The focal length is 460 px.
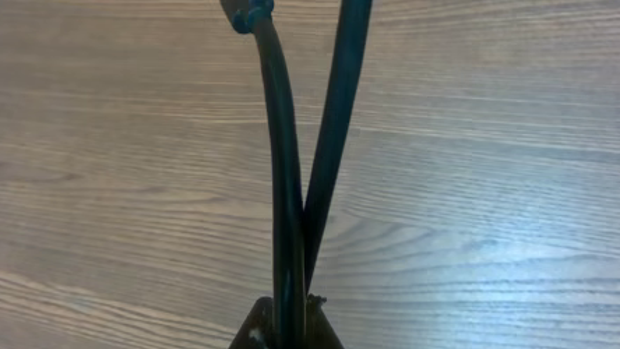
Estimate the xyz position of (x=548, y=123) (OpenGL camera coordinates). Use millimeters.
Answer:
(223, 48, -430)

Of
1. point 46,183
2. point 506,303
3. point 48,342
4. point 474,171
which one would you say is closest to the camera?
point 506,303

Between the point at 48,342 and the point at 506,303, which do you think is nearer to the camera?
the point at 506,303

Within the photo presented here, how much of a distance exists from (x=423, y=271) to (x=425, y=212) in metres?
0.054

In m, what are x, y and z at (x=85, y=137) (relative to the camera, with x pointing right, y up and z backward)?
(-0.262, 0.043, -0.520)

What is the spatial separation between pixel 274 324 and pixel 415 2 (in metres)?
0.470

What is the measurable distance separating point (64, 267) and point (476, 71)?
1.569 ft

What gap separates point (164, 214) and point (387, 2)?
0.332 metres

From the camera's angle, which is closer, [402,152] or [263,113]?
[402,152]

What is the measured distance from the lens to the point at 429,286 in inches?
16.25

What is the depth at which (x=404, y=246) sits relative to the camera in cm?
42.5

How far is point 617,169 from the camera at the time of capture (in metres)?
0.409

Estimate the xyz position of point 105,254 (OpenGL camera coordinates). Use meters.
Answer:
(-0.219, -0.086, -0.478)

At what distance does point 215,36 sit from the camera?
0.522 m

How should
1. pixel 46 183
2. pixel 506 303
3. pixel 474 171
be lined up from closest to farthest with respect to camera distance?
1. pixel 506 303
2. pixel 474 171
3. pixel 46 183

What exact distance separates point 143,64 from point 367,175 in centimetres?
29.9

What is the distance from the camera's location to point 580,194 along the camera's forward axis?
0.409 m

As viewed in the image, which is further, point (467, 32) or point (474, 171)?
point (467, 32)

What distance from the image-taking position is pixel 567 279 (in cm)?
39.5

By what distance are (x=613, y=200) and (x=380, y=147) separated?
20.8 cm

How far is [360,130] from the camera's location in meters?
0.461

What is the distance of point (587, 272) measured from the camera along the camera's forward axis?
1.289 feet

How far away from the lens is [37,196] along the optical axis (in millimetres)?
512
